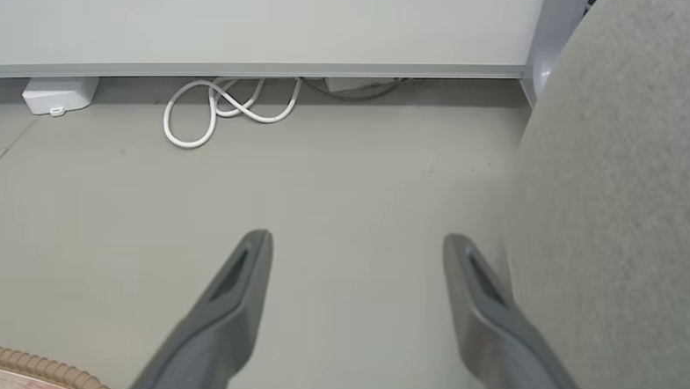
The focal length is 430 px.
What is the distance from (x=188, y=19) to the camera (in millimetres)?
572

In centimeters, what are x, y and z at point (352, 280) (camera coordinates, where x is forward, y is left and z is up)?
(45.3, -0.7, -9.1)

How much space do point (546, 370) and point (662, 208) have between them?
117 millimetres

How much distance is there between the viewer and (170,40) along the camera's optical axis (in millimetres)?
594

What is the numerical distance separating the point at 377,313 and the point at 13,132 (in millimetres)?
622

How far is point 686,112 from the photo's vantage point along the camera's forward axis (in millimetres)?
146

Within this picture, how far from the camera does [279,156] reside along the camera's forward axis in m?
0.594

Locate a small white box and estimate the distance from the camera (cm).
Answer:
(56,94), 67.4 cm

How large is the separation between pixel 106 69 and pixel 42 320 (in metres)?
0.367

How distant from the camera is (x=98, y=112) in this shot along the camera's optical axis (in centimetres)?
68.3

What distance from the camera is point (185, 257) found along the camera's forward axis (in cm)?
48.3

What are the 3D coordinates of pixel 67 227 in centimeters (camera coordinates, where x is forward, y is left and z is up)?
(52.2, 33.5, -4.0)

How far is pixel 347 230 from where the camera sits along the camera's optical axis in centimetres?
49.9

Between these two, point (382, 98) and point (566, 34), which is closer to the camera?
point (566, 34)

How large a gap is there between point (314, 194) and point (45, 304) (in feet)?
1.031

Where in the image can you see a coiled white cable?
[223, 108]

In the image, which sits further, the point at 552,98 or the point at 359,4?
the point at 359,4

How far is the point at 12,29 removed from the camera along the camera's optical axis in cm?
59.9

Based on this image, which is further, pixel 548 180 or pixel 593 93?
pixel 548 180
